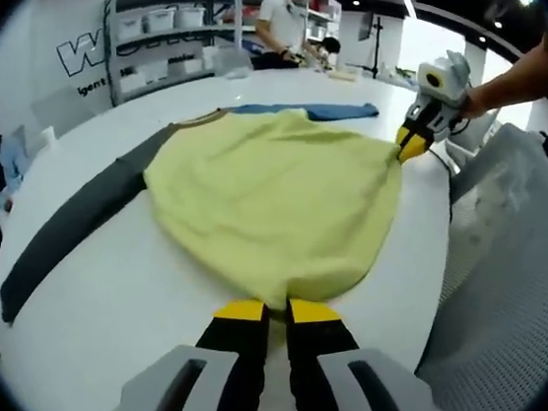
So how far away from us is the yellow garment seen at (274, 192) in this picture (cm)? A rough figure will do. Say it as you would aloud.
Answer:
twenty-two centimetres
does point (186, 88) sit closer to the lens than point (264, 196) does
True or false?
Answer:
false
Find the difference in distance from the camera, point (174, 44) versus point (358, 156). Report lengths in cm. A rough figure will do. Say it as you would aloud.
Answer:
one hundred sixty-two centimetres
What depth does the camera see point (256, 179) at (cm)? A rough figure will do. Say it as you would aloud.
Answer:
twenty-three centimetres
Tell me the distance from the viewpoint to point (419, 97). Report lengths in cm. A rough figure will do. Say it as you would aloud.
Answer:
twenty-four centimetres
